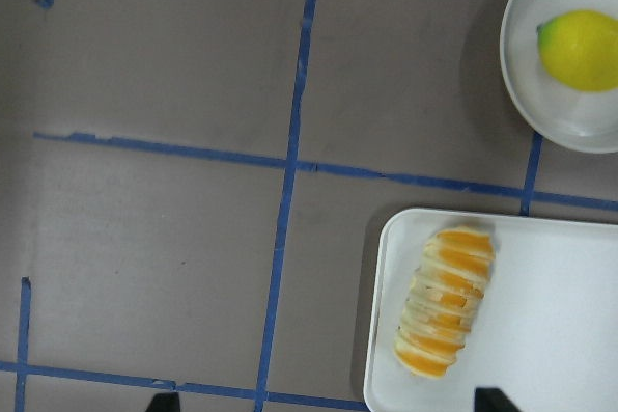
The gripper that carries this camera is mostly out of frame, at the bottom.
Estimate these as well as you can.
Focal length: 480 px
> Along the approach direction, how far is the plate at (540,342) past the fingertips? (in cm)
33.0 centimeters along the approach axis.
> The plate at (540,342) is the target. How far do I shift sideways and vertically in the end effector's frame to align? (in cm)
You'd move 24.8 centimeters to the right and 10.0 centimeters down.
